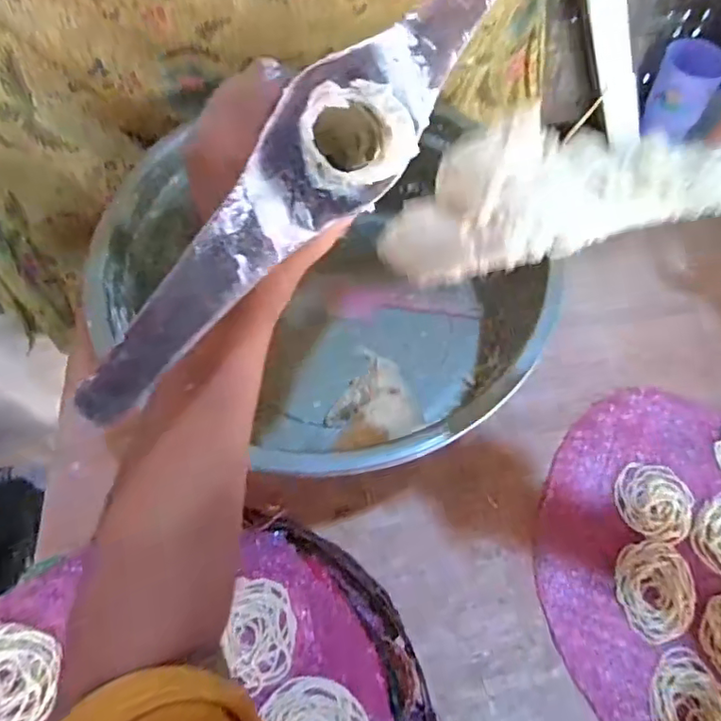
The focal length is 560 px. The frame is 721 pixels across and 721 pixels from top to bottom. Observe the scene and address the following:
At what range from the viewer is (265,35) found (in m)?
0.563

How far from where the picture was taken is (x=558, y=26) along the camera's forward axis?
0.726m

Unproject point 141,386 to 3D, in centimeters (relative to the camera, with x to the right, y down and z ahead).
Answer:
(-8.3, 0.8, 23.8)

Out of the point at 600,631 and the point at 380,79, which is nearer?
the point at 380,79

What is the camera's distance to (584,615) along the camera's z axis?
20.86 inches

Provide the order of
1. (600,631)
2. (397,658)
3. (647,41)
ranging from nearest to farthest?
(397,658)
(600,631)
(647,41)

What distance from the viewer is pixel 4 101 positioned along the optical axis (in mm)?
575

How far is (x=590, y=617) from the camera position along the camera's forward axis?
1.734 feet

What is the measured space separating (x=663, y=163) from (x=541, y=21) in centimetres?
53.8

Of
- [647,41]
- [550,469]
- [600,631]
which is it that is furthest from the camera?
[647,41]

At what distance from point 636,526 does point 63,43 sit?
0.723m

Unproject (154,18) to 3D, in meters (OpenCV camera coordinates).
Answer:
(-0.197, -0.333, 0.535)

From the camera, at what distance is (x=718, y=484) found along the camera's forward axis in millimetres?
556

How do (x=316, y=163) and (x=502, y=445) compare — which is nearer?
(x=316, y=163)

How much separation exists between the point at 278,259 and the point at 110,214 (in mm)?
357

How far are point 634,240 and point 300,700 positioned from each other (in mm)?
634

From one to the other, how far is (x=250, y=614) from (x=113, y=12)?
0.546 meters

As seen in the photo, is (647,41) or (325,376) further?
(647,41)

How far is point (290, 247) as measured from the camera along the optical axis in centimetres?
25.9

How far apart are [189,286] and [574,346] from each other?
496 mm

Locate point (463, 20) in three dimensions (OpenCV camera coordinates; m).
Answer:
(0.057, -0.188, 0.284)

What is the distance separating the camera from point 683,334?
0.618 meters

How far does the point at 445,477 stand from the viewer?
0.576 m
